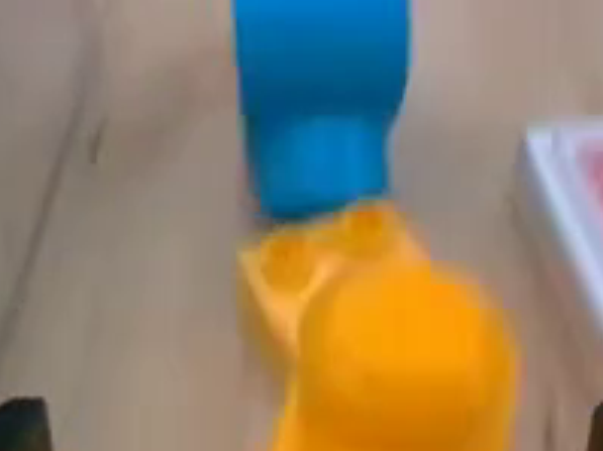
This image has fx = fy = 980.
Taking depth into account, the point at column 231, row 434 and the point at column 192, row 201 are 0.063 m apart.
Taking depth into account, the point at column 371, row 419 and the point at column 319, row 358 are 0.011 m apart.
Taking depth into account, the point at column 301, row 419 and the point at column 310, row 110 are 0.075 m apart.
The camera sees the point at column 371, row 419 at a depth of 0.120 m.
Out of the point at column 310, row 110 and the point at column 319, row 358, closest to the camera is the point at column 319, row 358.
The point at column 301, row 419 is at a depth of 0.128 m.
